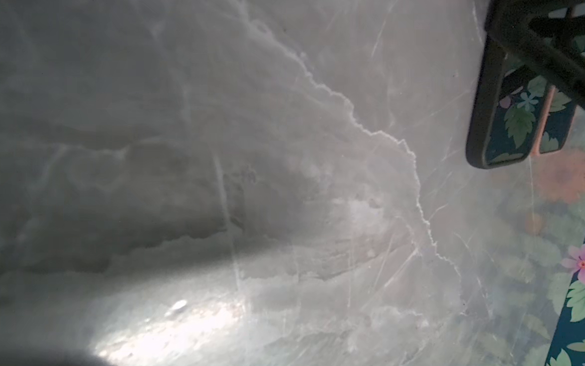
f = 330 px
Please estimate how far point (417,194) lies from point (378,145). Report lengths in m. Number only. 0.044
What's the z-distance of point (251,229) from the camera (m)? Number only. 0.103
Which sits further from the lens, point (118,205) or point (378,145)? point (378,145)
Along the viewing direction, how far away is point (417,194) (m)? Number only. 0.166
